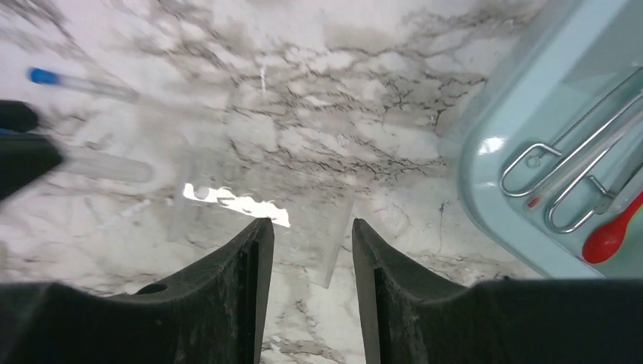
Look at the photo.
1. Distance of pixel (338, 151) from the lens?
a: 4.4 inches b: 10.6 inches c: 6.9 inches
b
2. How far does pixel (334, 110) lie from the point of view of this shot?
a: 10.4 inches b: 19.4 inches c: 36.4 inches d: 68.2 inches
a
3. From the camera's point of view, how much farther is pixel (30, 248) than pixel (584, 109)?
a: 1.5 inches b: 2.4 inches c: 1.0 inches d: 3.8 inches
b
